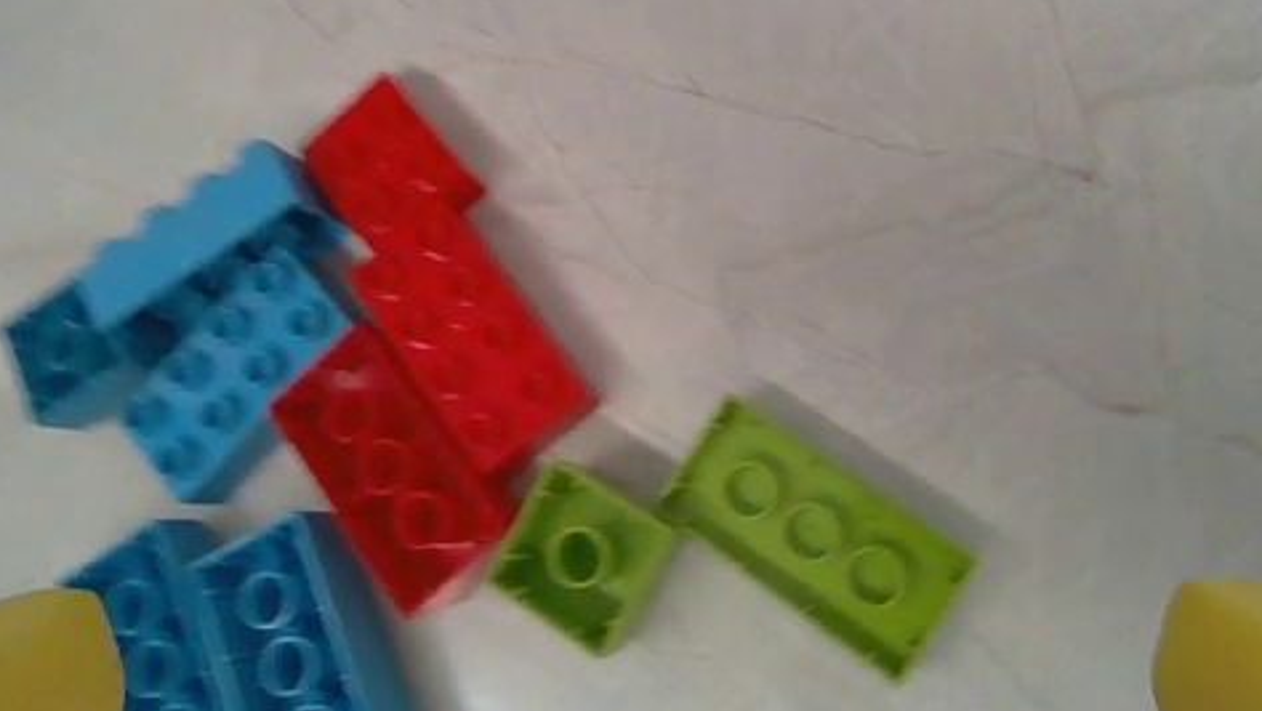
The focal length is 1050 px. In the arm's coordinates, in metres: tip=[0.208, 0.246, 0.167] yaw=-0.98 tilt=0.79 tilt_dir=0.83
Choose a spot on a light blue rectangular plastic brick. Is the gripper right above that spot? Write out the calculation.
Light blue rectangular plastic brick: pixel (318, 693)
Spot straight below the gripper: (789, 596)
Gap right in the picture ~ -0.108 m
Gap up in the picture ~ -0.021 m
Picture right, in the arm's axes = (cos(yaw), sin(yaw)) = (cos(-0.98), sin(-0.98)) = (0.557, -0.830)
Picture up, in the arm's axes = (-sin(yaw), cos(yaw)) = (0.830, 0.557)
Move = gap right * picture right + gap up * picture up = -0.108 * (0.557, -0.830) + (-0.021) * (0.830, 0.557) = (-0.078, 0.078) m
Goal = tip + move = (0.208, 0.246) + (-0.078, 0.078) = (0.130, 0.324) m
Length of the move = sqrt((-0.078)**2 + 0.078**2) = 0.110 m
Lined up (within 0.02 m)? 0.110 >= 0.02, so no
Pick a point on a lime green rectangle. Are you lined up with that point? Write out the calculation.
Lime green rectangle: pixel (826, 541)
Spot straight below the gripper: (789, 596)
Gap right in the picture ~ 0.009 m
Gap up in the picture ~ 0.011 m
Picture right, in the arm's axes = (cos(yaw), sin(yaw)) = (cos(-0.98), sin(-0.98)) = (0.557, -0.830)
Picture up, in the arm's axes = (-sin(yaw), cos(yaw)) = (0.830, 0.557)
Move = gap right * picture right + gap up * picture up = 0.009 * (0.557, -0.830) + 0.011 * (0.830, 0.557) = (0.014, -0.001) m
Goal = tip + move = (0.208, 0.246) + (0.014, -0.001) = (0.222, 0.245) m
Length of the move = sqrt(0.014**2 + (-0.001)**2) = 0.014 m
Lined up (within 0.02 m)? 0.014 < 0.02, so yes
